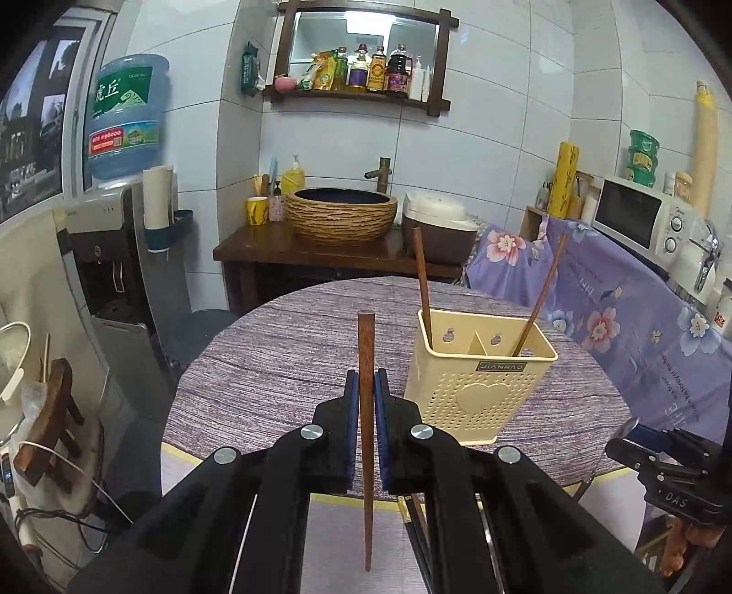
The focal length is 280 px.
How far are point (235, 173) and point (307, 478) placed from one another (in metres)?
1.04

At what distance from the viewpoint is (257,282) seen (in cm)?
88.0

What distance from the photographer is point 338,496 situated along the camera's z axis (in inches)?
9.57

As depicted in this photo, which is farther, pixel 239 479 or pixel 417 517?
pixel 417 517

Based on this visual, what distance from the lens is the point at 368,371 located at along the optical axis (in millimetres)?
116

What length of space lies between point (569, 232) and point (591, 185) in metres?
0.28

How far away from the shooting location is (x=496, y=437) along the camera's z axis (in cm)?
31.3

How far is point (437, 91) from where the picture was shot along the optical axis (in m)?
0.88

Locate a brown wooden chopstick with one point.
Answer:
(366, 347)

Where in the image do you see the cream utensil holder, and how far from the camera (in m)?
(475,392), 0.249 m

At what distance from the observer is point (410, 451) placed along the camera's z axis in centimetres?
7.1

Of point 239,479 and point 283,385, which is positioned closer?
point 239,479

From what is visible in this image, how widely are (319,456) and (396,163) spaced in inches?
47.86

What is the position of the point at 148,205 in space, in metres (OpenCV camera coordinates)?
(-0.573, -0.265, 0.535)

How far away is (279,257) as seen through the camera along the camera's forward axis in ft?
2.63

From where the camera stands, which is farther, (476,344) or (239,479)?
(476,344)

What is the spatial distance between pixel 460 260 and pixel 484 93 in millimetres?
840

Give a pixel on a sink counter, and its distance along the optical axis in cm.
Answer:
[320,246], 84.8 cm

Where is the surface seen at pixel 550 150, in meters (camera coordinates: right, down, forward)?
(0.914, -0.781, 1.013)

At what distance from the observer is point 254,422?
0.31 metres
